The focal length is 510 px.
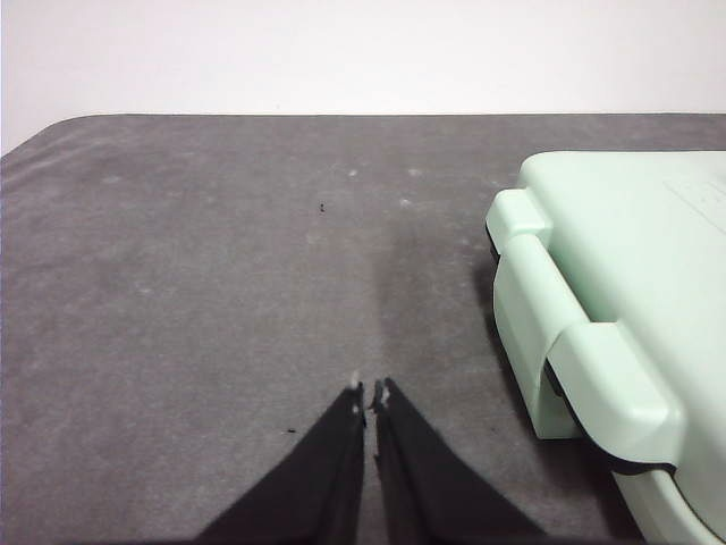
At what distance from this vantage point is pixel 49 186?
495mm

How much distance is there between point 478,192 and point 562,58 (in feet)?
0.996

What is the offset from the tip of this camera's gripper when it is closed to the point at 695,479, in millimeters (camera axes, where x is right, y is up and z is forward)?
(100, -35, 38)

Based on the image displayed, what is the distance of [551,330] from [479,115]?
0.542m

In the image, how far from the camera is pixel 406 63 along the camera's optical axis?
26.10 inches

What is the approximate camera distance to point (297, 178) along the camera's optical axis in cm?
51.5

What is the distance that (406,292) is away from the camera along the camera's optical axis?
13.99 inches

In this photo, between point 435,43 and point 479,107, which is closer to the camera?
point 435,43

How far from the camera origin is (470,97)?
0.691 metres

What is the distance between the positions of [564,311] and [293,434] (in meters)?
0.141

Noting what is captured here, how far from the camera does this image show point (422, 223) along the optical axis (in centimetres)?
43.8

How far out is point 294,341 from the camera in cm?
31.2

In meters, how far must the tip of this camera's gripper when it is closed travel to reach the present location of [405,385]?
0.163

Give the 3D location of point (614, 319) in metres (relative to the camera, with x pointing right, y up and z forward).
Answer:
(0.098, -0.019, 0.209)

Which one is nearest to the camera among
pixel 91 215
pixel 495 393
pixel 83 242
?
pixel 495 393

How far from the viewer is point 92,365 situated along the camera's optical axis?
11.57 inches

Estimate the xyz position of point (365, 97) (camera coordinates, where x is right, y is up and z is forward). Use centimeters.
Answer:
(-0.8, 23.3, 68.4)

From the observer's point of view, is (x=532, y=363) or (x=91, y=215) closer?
(x=532, y=363)

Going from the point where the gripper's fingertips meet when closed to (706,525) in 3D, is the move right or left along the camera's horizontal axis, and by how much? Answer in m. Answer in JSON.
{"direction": "right", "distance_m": 0.102}

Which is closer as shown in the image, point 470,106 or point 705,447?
point 705,447

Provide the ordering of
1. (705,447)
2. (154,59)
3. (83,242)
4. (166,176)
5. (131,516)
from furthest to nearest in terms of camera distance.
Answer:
1. (154,59)
2. (166,176)
3. (83,242)
4. (131,516)
5. (705,447)

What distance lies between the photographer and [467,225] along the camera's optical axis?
0.437 metres

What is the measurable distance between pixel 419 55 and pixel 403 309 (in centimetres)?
44.1

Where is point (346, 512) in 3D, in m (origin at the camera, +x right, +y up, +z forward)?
(-0.005, -0.044, 0.094)

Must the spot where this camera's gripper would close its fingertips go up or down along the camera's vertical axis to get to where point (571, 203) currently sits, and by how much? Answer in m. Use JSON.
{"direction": "up", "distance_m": 0.067}

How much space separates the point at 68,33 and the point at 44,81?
73mm

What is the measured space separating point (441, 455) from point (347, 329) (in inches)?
9.34
